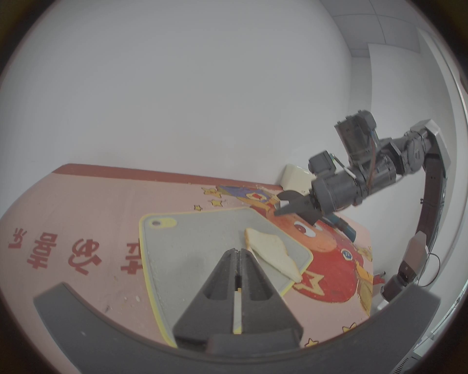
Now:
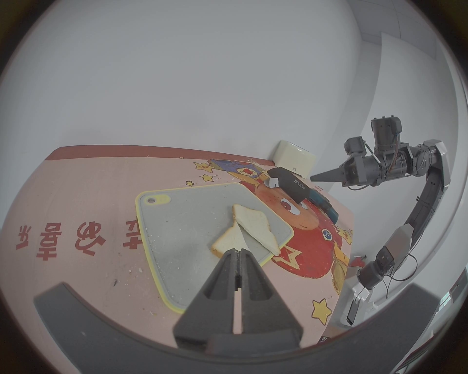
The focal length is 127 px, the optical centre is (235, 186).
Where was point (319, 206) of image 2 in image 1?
[335, 226]
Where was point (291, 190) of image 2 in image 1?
[303, 211]
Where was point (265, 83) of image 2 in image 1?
[267, 110]
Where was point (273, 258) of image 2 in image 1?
[294, 285]
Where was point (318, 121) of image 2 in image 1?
[321, 142]
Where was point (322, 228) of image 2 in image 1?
[340, 248]
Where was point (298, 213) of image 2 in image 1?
[313, 235]
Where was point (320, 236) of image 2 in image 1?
[340, 257]
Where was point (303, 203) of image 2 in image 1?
[317, 224]
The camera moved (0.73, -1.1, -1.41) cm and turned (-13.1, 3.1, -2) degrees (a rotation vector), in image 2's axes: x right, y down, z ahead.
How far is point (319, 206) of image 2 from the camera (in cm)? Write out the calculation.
Same point in image 1: (335, 226)
Lens distortion: too large to triangulate
Depth ~ 33.5 cm
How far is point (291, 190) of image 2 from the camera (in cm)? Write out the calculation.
Same point in image 1: (303, 211)
Lens distortion: too large to triangulate
Depth ~ 40.6 cm
